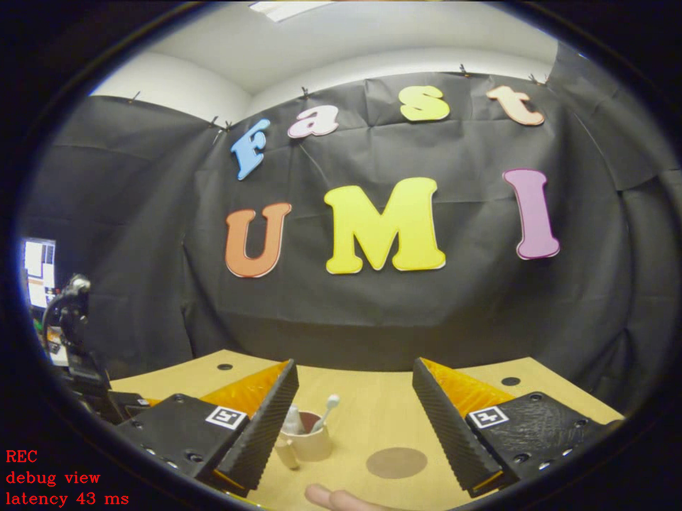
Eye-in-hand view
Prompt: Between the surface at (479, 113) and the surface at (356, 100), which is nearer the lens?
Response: Closer: the surface at (479, 113)

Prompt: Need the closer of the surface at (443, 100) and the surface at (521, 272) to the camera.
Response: The surface at (521, 272) is closer to the camera.

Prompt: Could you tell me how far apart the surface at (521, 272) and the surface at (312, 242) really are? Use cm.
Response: Straight line: 65 cm.

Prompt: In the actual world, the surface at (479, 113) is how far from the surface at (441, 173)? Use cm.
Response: My estimate is 40 cm.

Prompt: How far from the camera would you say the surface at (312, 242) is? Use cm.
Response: Its depth is about 74 cm.

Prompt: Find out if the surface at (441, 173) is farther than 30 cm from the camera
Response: Yep

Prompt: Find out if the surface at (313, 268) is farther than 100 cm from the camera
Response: Nope

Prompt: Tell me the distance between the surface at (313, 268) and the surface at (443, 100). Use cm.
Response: Around 91 cm, point to point.

